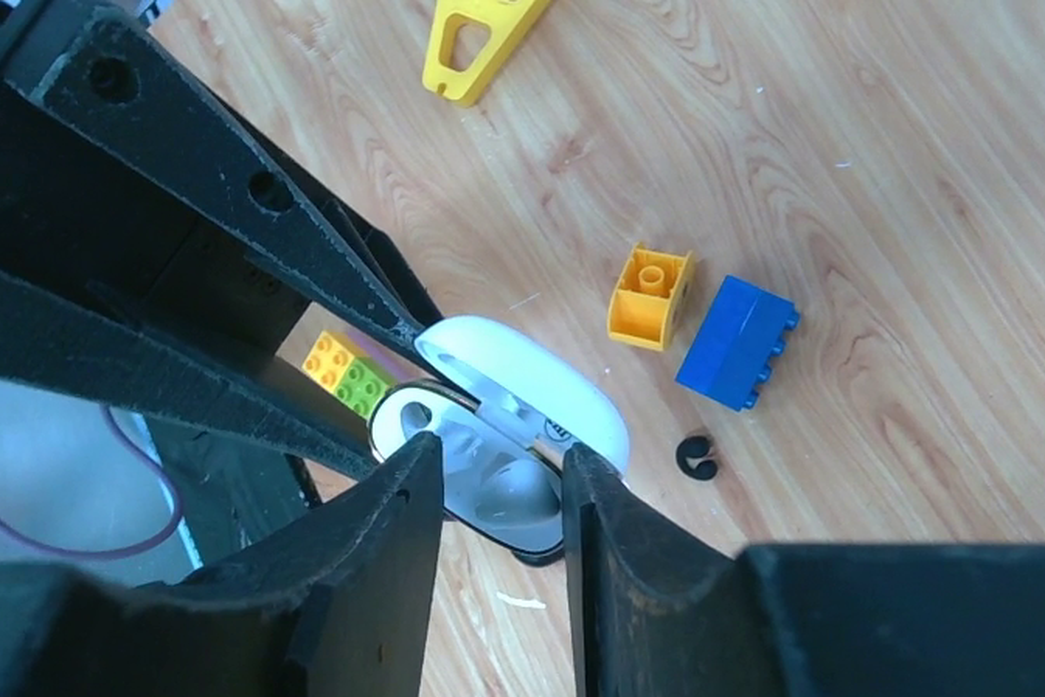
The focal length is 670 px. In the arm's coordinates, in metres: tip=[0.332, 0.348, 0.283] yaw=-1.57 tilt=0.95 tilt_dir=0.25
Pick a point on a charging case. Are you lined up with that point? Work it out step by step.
Charging case: at (536, 410)
Where the gripper would land if lowered vertically: (500, 449)
Error right in the picture ≈ 0.010 m
Error up in the picture ≈ 0.009 m
Picture right, in the arm's axes = (cos(yaw), sin(yaw)) = (cos(-1.57), sin(-1.57)) = (0.001, -1.000)
Picture up, in the arm's axes = (-sin(yaw), cos(yaw)) = (1.000, 0.001)
Move = error right × picture right + error up × picture up = 0.010 × (0.001, -1.000) + 0.009 × (1.000, 0.001) = (0.009, -0.010) m
New position = tip + move = (0.332, 0.348) + (0.009, -0.010) = (0.341, 0.338) m
Length of the move = √(0.009² + (-0.010)²) = 0.013 m
Lined up (within 0.02 m)? 0.013 < 0.02, so yes
